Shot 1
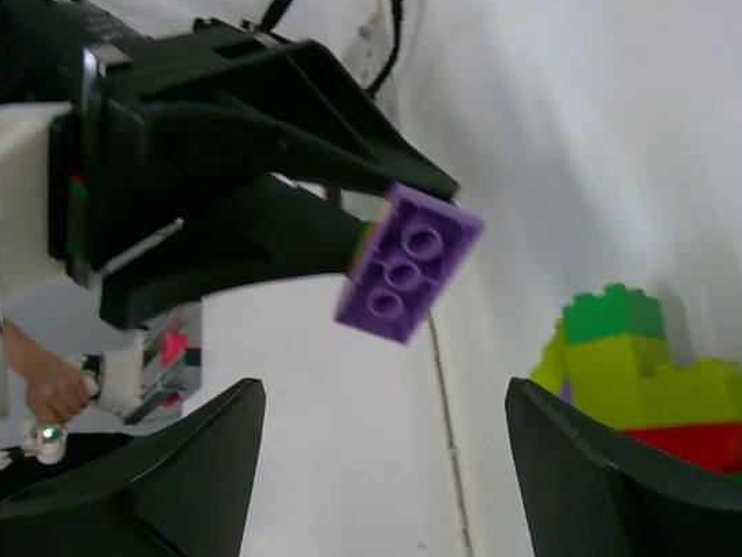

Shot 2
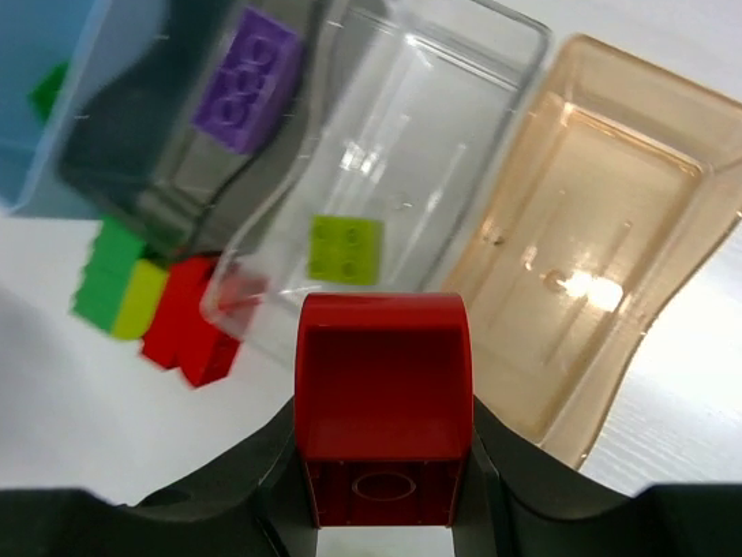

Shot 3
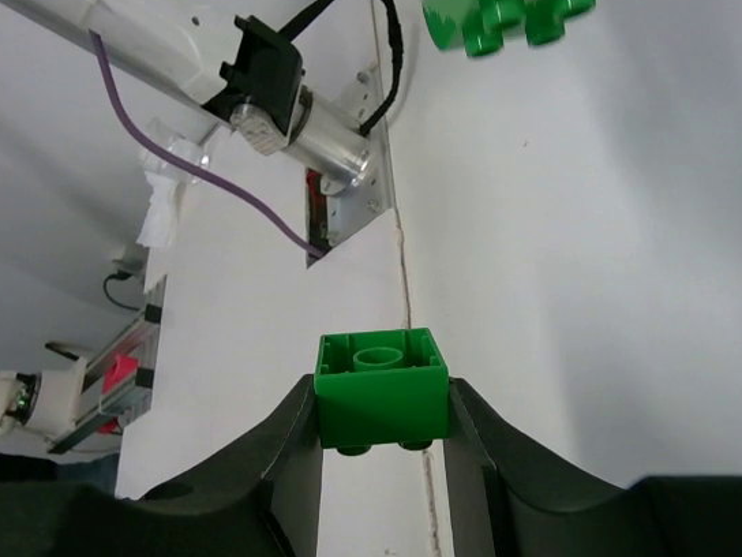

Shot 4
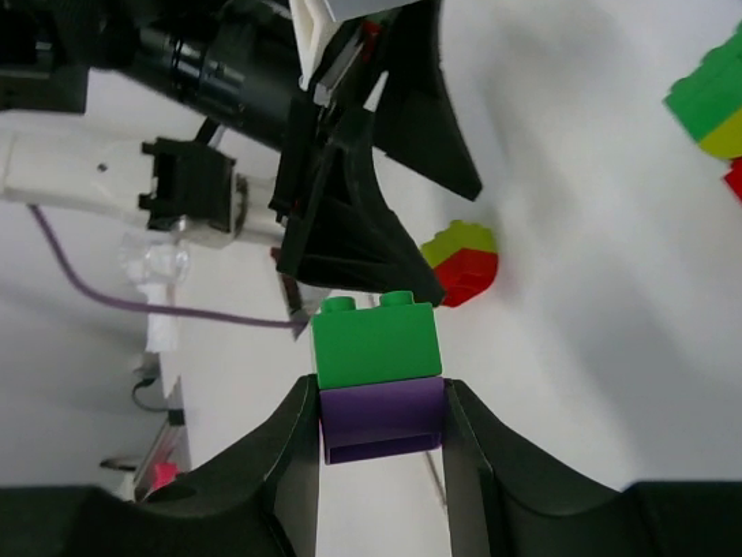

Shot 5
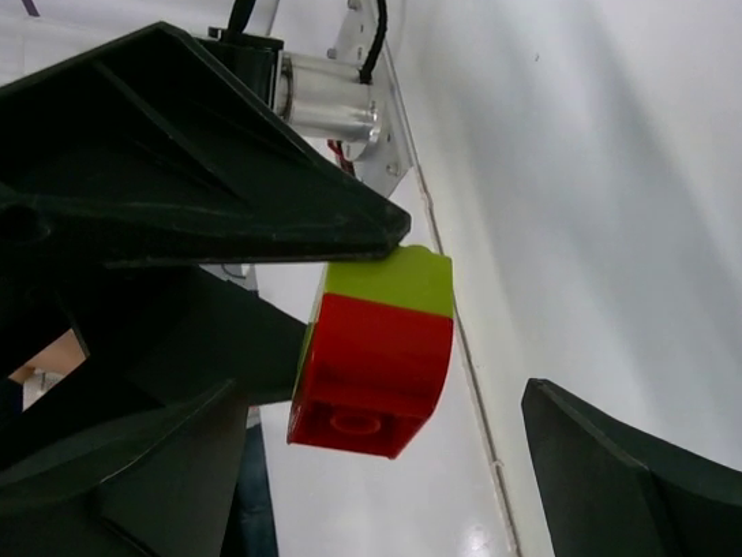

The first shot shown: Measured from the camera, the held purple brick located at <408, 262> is 186mm away.
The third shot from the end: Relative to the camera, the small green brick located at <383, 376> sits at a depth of 127mm.
